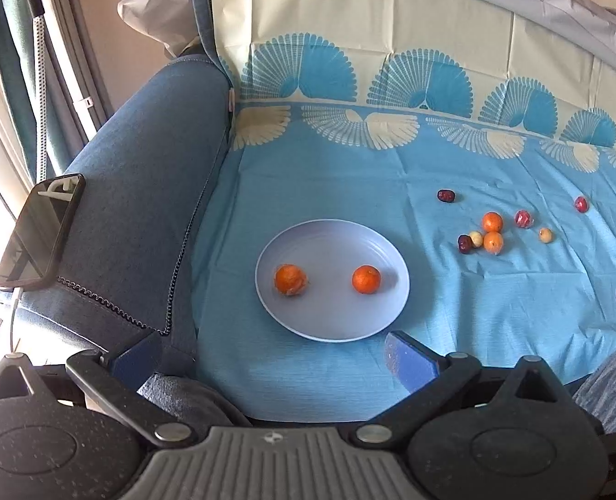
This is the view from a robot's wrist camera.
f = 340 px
### Give me the depth of the surface at x=510, y=181. Report lengths in cm. Tell me briefly.
I'd say 60.6 cm.

### how much behind the surface at x=200, y=12 is the surface at x=522, y=151
Report lengths in cm. Tell me briefly.
Just about 9.2 cm.

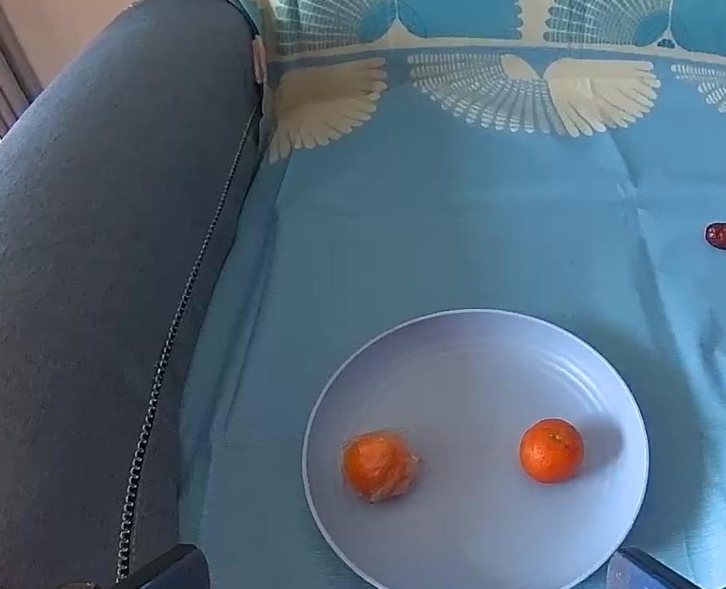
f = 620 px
### Give me the depth of the surface at x=38, y=77. Report lengths in cm. Tell me briefly.
I'd say 90.9 cm.

### how much behind the surface at x=698, y=126 is the surface at x=43, y=11
Report lengths in cm. Tell me briefly.
Just about 28.9 cm.

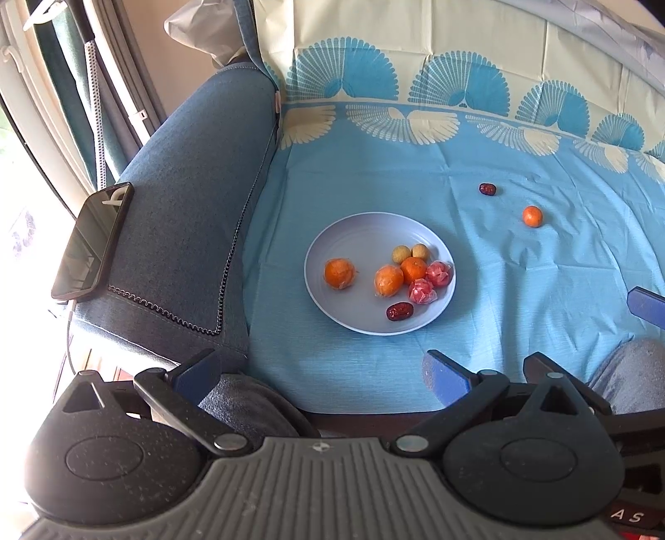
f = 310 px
### Give me the depth of the surface at x=70, y=169. Report lengths in cm. Tell me briefly.
I'd say 73.8 cm.

